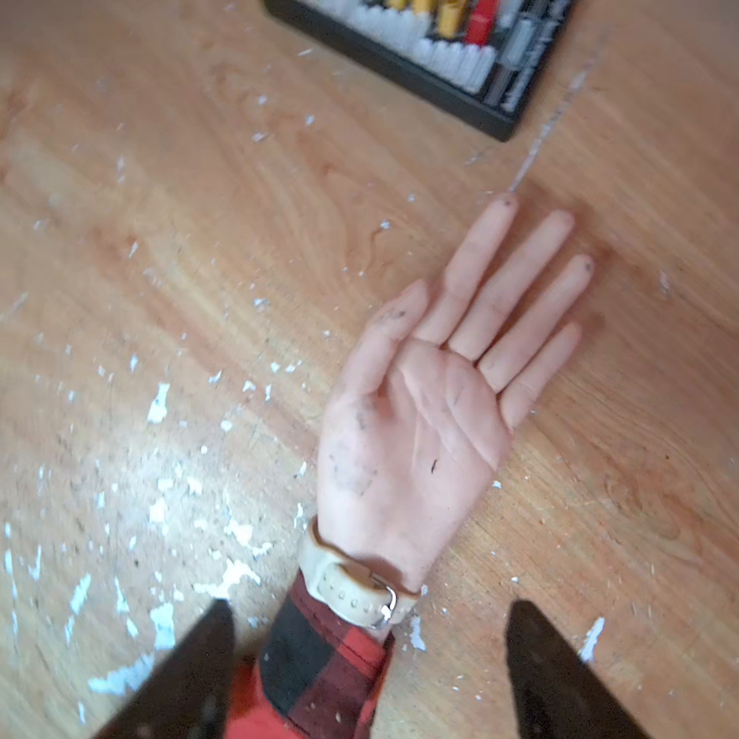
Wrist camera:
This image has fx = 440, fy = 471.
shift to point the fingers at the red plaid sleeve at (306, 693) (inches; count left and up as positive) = +1, -4
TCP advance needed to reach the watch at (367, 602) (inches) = 2
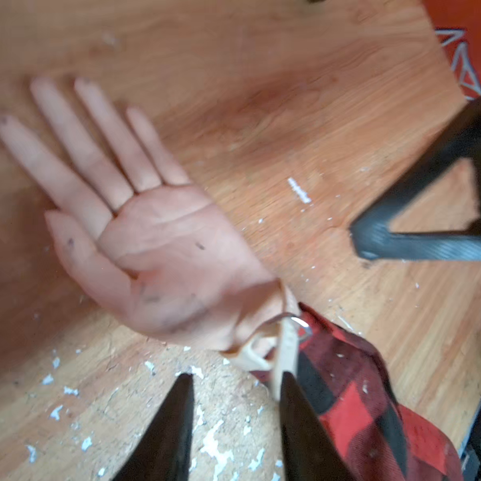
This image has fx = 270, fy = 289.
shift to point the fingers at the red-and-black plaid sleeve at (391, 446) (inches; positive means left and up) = -3, -3
